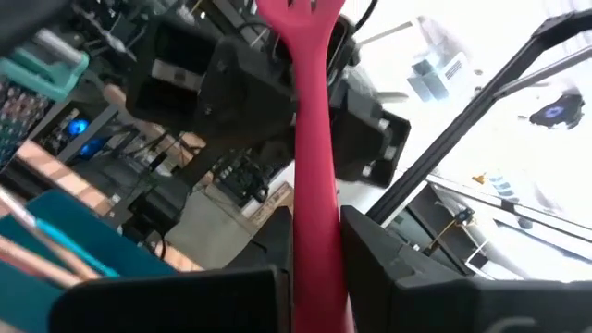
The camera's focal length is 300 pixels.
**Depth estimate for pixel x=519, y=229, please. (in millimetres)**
3788 millimetres

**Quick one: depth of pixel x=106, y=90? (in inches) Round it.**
63 inches

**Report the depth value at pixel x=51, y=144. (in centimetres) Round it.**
201 centimetres

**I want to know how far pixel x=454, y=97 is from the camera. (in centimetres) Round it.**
281 centimetres

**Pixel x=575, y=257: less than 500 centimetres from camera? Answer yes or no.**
yes

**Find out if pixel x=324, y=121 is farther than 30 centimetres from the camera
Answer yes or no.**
no

